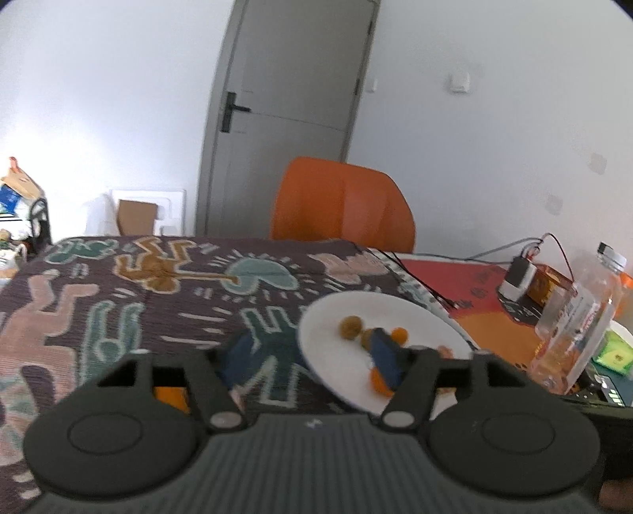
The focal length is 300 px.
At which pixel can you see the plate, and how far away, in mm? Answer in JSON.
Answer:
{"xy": [336, 356], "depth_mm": 300}

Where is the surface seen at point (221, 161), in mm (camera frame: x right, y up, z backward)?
(-523, 585, -1553)

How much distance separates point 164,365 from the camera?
8.2cm

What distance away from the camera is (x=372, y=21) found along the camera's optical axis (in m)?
1.395

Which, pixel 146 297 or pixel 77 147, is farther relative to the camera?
pixel 77 147

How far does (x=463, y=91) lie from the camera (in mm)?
916

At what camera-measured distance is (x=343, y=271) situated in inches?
19.96

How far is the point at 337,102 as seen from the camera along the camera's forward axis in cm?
162.4

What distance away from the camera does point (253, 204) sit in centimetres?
173.9

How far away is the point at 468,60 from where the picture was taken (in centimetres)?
86.5

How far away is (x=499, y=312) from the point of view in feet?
1.700

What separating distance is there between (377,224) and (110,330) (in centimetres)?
80.6

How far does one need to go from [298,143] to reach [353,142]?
13.54 inches

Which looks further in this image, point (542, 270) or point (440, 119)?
point (440, 119)

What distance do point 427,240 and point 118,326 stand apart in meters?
1.175

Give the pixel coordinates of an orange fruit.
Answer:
(170, 397)

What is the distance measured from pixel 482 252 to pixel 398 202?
365mm

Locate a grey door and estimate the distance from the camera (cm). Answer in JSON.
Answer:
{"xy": [285, 118], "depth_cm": 156.7}

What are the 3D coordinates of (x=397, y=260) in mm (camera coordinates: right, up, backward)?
(181, 7, -613)

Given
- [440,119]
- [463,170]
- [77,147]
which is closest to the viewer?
[463,170]

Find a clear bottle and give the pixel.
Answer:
[573, 324]
